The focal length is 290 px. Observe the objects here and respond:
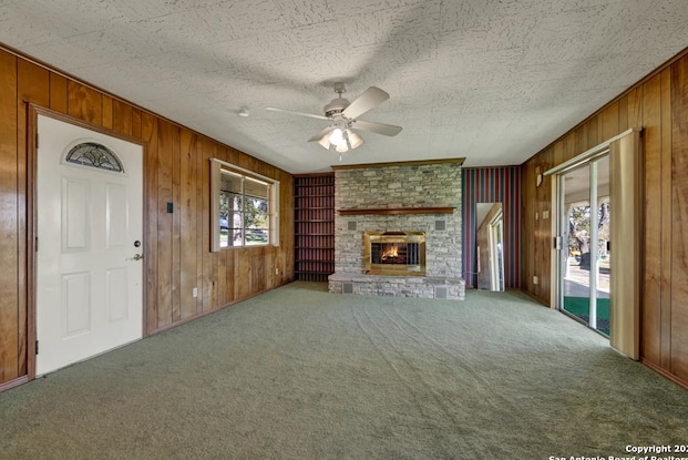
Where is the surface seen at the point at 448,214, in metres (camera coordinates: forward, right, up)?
(5.49, 1.97, 0.29)

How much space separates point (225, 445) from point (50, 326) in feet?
6.41

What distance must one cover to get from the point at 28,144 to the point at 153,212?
1166mm

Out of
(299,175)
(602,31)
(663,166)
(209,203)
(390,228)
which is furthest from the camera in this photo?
(299,175)

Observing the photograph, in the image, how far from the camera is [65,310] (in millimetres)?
2493

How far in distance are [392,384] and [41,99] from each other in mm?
3571

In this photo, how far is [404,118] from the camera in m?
3.36

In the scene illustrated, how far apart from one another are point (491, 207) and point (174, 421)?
600cm

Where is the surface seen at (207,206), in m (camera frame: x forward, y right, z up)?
(4.15, -1.93, 0.33)

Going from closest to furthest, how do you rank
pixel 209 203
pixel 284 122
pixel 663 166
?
pixel 663 166, pixel 284 122, pixel 209 203

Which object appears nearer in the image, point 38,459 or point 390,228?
point 38,459

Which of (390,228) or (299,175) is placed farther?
(299,175)

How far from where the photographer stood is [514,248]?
5844mm

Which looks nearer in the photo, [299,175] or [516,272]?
[516,272]

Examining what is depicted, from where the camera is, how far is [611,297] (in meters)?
2.87

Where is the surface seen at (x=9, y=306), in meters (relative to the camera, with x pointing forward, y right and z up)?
(2.15, -2.45, -0.56)

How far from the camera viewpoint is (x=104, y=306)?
280cm

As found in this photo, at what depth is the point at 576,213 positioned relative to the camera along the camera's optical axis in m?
4.22

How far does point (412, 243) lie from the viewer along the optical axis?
5650 millimetres

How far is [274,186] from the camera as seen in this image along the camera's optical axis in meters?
6.05

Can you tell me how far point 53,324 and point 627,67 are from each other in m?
5.09

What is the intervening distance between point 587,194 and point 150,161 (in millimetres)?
5629

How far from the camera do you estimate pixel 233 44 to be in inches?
80.5
